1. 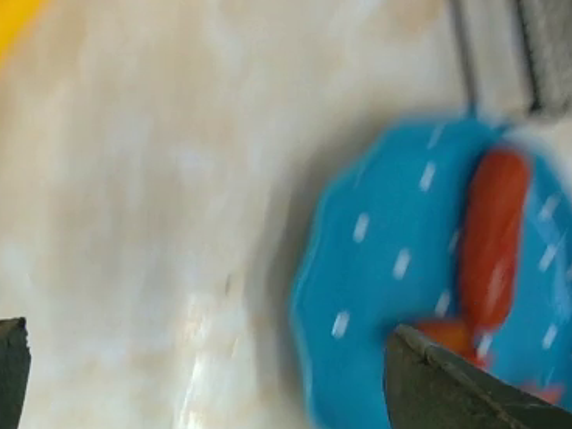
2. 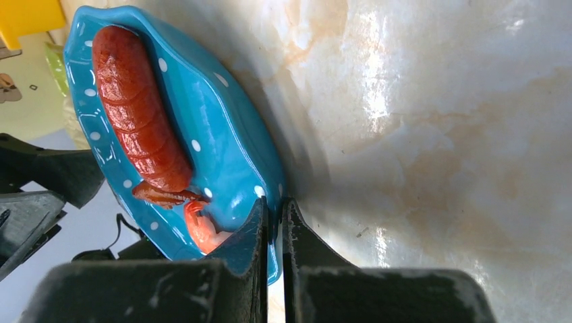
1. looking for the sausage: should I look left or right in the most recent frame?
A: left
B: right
A
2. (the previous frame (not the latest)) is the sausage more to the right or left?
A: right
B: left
A
